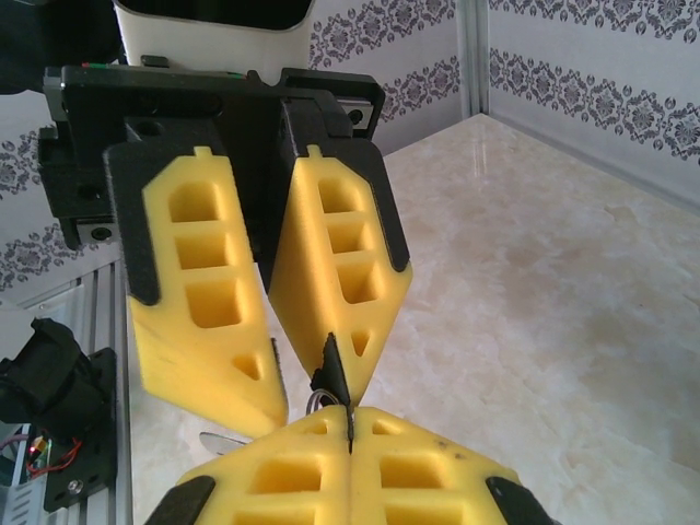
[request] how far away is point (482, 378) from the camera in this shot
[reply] 42.8 cm
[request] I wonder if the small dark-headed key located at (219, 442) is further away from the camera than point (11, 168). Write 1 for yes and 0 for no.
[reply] 0
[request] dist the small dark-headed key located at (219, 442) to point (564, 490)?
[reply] 31.6 cm
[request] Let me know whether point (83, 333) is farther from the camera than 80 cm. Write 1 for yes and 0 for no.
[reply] 0
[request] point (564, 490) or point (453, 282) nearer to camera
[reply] point (564, 490)
